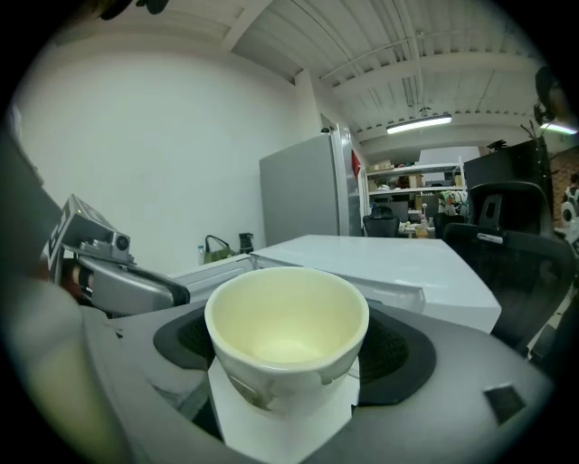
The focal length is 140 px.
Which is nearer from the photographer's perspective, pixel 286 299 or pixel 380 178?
pixel 286 299

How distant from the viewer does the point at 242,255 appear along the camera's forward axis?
0.347 metres

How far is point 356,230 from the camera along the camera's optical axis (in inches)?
30.73

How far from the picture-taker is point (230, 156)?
2.721 ft

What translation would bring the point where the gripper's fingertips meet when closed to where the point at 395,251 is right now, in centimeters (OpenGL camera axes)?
(23.3, 0.8, -13.8)

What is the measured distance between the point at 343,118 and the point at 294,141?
1225 mm

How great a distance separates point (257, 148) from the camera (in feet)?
3.186

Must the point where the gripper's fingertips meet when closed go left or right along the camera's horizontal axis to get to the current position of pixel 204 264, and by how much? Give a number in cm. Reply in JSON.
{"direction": "left", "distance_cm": 45.9}

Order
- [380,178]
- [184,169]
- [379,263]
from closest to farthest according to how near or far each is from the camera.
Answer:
[379,263] → [184,169] → [380,178]

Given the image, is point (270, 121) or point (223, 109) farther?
point (270, 121)

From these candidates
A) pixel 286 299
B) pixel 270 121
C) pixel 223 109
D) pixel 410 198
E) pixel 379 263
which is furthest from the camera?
pixel 410 198

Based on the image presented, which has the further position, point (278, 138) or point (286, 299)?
point (278, 138)

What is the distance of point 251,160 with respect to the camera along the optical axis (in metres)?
0.939

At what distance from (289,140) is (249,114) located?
45.9cm

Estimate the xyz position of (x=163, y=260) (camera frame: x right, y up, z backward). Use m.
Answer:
(-0.676, -0.165, -0.578)

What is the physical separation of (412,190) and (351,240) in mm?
3103

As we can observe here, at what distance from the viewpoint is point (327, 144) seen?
61.2 cm

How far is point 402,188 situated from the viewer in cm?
237.8

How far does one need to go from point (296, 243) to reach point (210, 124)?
0.966 meters

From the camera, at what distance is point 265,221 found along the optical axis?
3.098 feet

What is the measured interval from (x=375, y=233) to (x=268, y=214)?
1.521 metres

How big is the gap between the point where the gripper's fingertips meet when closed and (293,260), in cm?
16.4

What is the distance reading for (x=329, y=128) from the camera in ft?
4.406

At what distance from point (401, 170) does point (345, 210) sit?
2.952 metres

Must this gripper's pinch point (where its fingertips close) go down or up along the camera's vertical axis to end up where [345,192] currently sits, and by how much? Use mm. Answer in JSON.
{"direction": "up", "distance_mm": 226}

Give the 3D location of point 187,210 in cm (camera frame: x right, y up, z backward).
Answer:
(-57.1, 10.9, -67.0)

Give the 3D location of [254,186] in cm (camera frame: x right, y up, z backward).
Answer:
(-25.1, 32.3, -97.1)
